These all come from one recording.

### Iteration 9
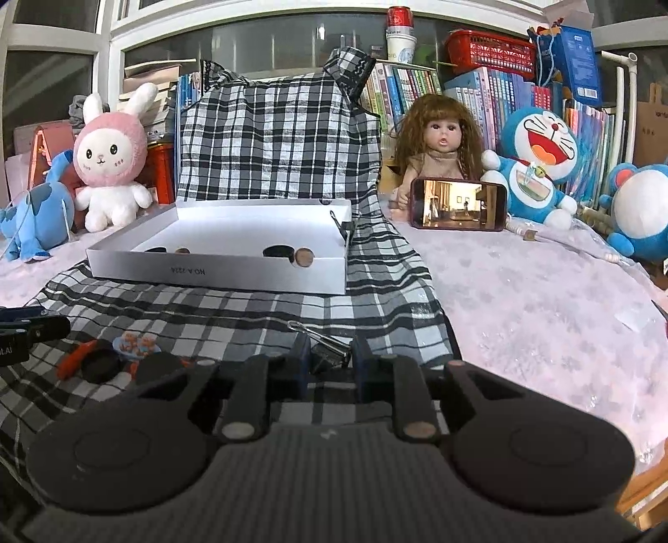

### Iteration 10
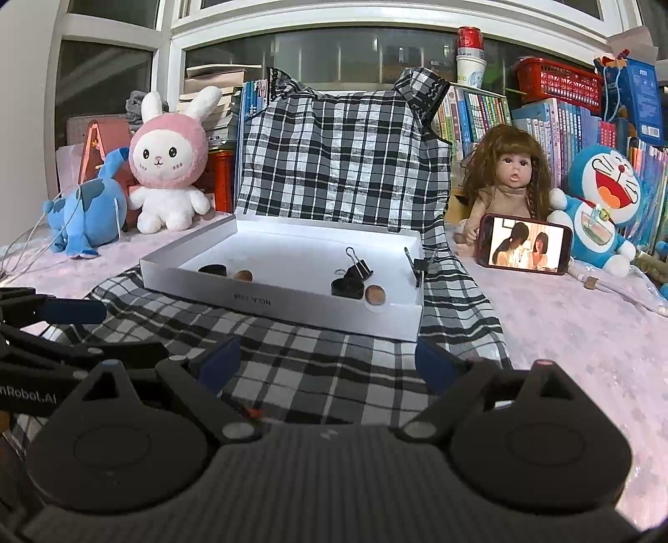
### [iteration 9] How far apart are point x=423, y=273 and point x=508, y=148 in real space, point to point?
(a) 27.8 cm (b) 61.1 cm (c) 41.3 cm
c

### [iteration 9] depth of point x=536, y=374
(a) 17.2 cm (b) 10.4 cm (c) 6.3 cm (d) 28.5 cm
a

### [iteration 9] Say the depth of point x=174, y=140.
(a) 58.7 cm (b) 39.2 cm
a

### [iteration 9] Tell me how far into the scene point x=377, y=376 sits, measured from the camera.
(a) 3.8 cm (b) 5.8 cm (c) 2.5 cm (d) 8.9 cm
d

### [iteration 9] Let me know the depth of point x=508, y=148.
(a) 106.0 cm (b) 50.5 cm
b

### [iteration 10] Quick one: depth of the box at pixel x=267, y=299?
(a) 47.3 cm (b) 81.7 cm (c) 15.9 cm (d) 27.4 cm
d

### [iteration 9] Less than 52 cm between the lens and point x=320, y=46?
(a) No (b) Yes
a

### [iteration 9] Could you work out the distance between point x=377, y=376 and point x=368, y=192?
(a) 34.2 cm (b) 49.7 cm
b

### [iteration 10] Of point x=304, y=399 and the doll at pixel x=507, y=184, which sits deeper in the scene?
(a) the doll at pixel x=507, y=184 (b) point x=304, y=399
a

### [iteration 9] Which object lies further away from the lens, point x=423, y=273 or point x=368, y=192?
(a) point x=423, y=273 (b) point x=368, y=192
b

